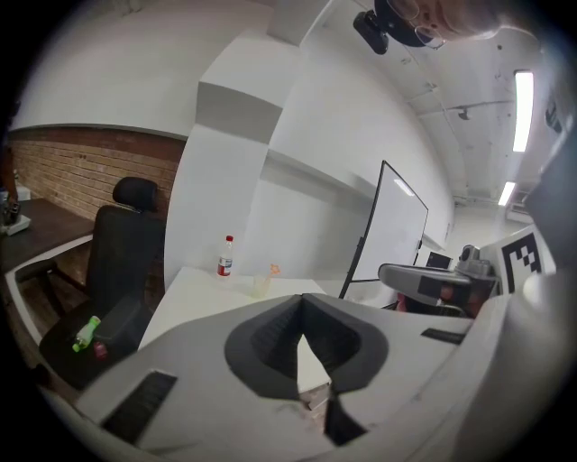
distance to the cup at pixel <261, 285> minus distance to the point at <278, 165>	-0.29 meters
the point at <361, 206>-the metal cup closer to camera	not found
